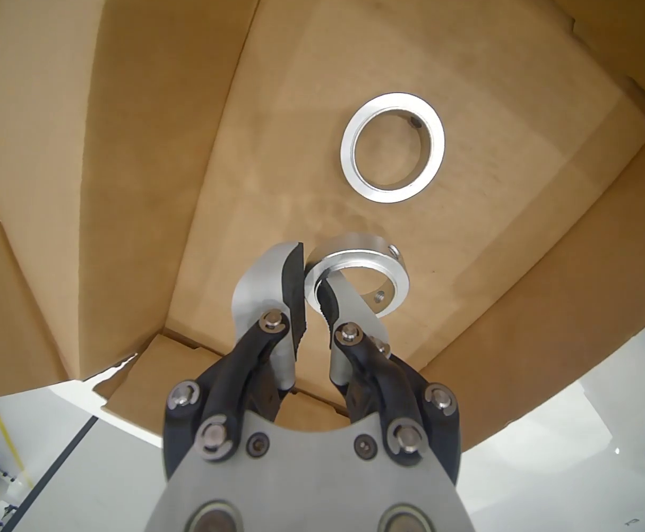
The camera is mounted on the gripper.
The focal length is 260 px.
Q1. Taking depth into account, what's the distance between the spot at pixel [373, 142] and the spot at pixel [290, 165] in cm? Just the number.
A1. 4.7

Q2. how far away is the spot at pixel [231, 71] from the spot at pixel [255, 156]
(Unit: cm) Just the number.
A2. 4.1

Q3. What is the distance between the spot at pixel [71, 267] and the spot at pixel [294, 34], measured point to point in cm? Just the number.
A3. 15.7

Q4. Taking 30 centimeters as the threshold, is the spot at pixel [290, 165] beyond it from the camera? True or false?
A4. false

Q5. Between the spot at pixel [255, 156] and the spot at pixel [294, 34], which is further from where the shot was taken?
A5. spot at pixel [255, 156]

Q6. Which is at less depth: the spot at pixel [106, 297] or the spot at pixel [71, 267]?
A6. spot at pixel [71, 267]

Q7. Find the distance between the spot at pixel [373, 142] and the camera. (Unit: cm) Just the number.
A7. 13.2

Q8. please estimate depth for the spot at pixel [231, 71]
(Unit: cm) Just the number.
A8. 12.1

